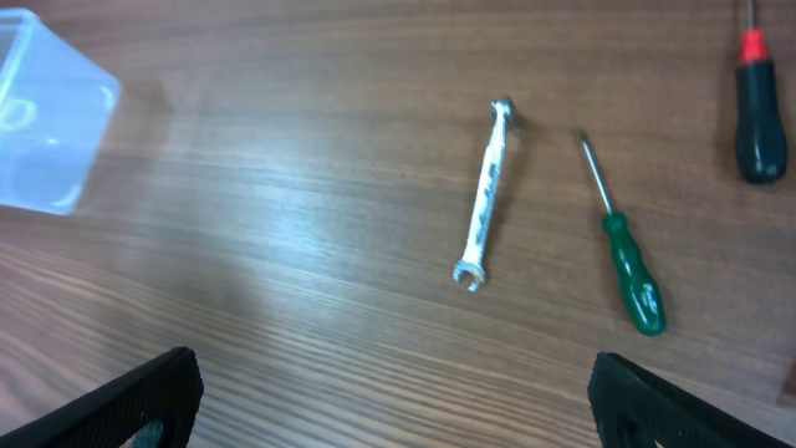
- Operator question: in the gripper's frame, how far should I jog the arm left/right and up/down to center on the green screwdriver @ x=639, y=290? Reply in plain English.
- The alignment correction needed for the green screwdriver @ x=639, y=290 in the gripper's frame is 14 cm right and 6 cm down.
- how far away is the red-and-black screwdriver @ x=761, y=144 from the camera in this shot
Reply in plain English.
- The red-and-black screwdriver @ x=761, y=144 appears at a camera distance of 23 cm.
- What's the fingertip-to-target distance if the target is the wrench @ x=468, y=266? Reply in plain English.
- Distance from the claw tips to the wrench is estimated at 18 cm.
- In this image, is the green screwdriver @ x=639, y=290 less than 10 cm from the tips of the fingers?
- nope
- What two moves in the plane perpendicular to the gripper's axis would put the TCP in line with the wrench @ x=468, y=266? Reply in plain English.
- In the tool frame, pointing the fingers straight at the wrench @ x=468, y=266 calls for a shift of 5 cm right and 7 cm down.
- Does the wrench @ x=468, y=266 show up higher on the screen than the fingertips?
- Yep.
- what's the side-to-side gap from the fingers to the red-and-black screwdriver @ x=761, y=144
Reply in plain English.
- Seen from the wrist camera, the red-and-black screwdriver @ x=761, y=144 is offset from the fingertips by 21 cm right.
